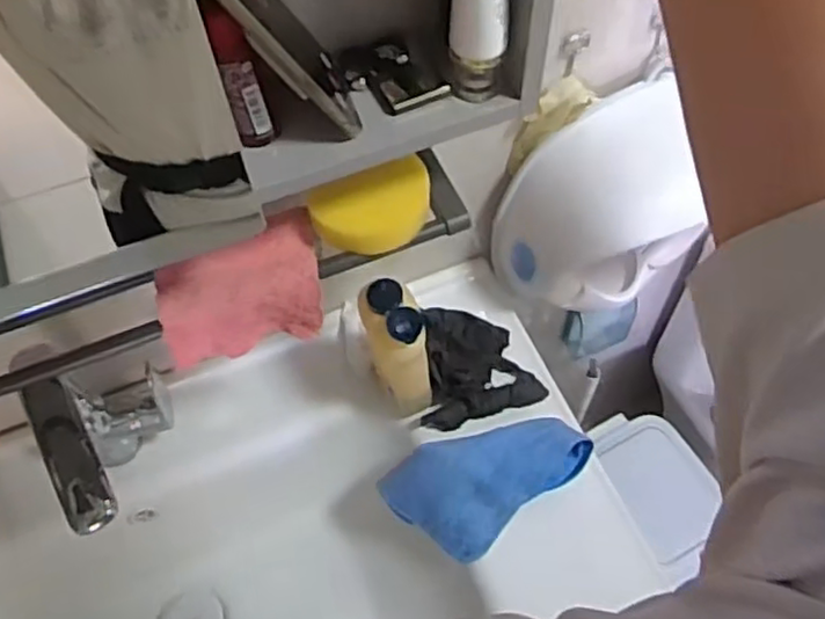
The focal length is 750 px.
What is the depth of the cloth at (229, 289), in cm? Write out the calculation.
Edges: (158, 313), (318, 268)
Physical size ≈ 13.7 cm
Size in pixels = √((318 - 158)² + (313 - 268)²) = 166 px
Depth = focal length · physical size / size in pixels = 750 · 13.7 / 166 = 61.9 cm
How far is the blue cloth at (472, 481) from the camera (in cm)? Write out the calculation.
Edges: (425, 533), (559, 418)
Physical size ≈ 18.0 cm
Size in pixels = √((559 - 425)² + (533 - 418)²) = 177 px
Depth = focal length · physical size / size in pixels = 750 · 18.0 / 177 = 76.3 cm
